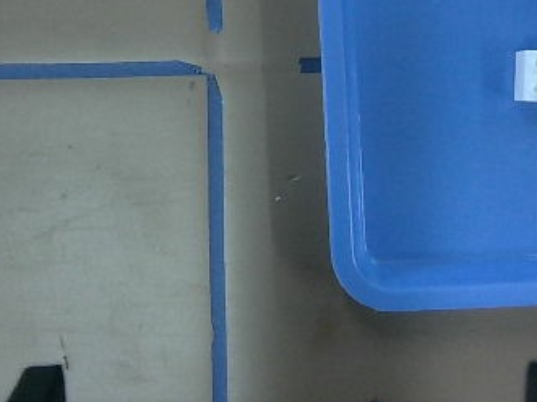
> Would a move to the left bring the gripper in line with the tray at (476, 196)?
No.
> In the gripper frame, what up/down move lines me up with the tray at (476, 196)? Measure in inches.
It's 1.6 in down.
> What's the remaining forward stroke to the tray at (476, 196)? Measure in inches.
About 12.9 in, forward only.
